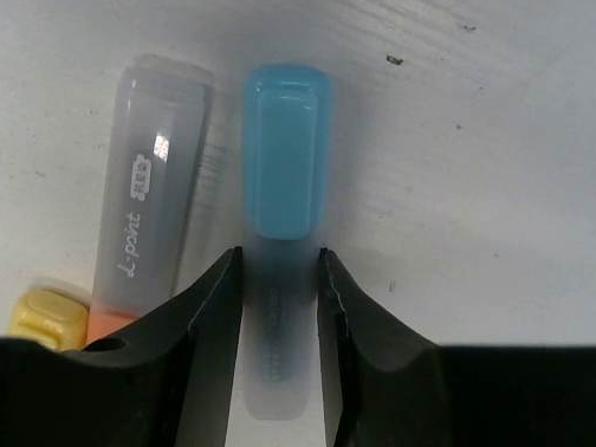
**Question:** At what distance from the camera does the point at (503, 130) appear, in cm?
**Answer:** approx. 13.8 centimeters

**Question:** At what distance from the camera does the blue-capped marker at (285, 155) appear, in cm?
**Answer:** approx. 12.2 centimeters

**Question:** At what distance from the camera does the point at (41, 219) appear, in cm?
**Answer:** approx. 14.7 centimeters

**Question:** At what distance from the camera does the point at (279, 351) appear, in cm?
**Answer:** approx. 15.0 centimeters

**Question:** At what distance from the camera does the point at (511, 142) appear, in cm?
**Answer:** approx. 13.9 centimeters

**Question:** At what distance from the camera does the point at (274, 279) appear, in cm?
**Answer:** approx. 13.9 centimeters

